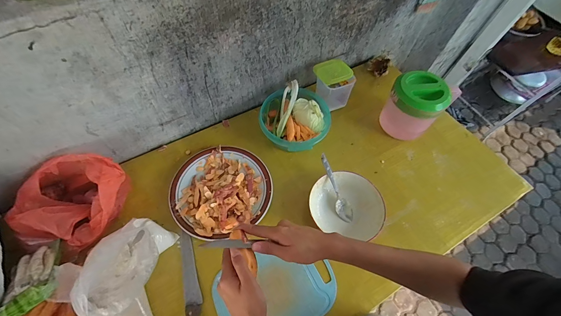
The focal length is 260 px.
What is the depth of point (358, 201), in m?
0.607
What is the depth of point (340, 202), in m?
0.632
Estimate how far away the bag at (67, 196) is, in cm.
57.3
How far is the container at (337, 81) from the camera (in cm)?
80.0
